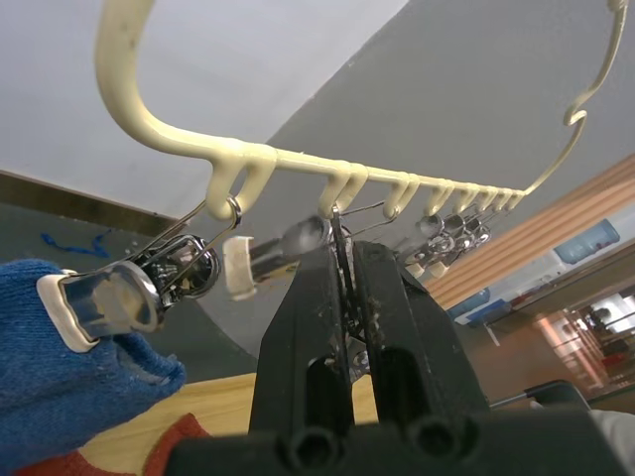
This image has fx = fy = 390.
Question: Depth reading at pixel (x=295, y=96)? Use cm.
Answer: 101.2

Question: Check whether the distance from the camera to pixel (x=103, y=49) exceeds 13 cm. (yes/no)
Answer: no

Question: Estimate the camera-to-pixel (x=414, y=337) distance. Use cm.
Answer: 6.5

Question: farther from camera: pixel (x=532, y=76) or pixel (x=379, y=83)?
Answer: pixel (x=379, y=83)

